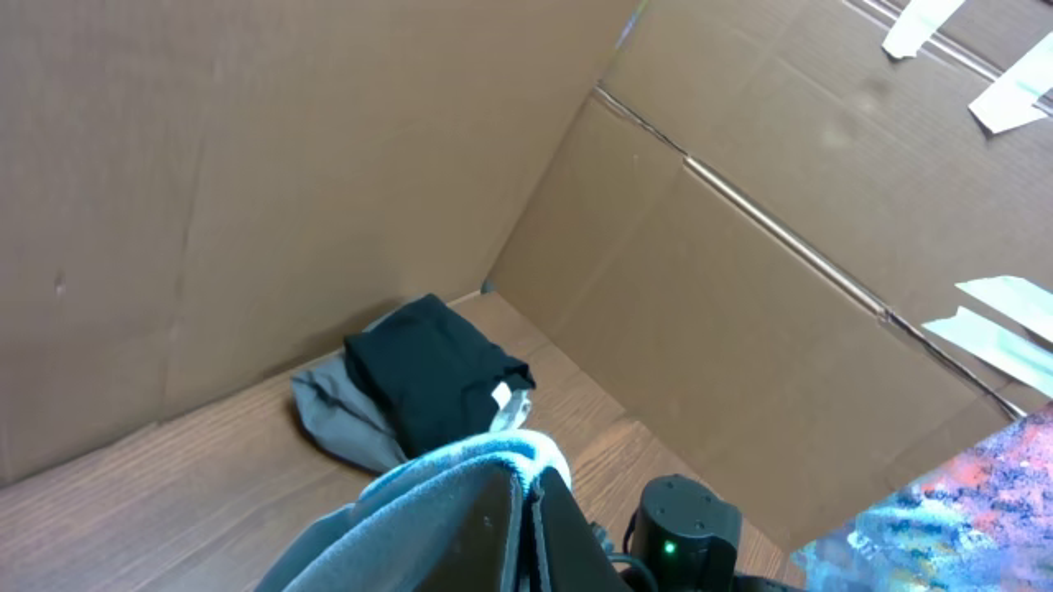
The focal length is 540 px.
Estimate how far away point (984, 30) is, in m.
0.641
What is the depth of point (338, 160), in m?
0.575
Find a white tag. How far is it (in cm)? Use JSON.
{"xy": [1004, 107], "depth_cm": 64.9}
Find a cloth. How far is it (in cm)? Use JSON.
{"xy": [430, 369], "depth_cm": 68.0}
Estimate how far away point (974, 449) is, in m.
0.756
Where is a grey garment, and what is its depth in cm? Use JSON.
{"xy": [341, 418], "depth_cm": 68.4}
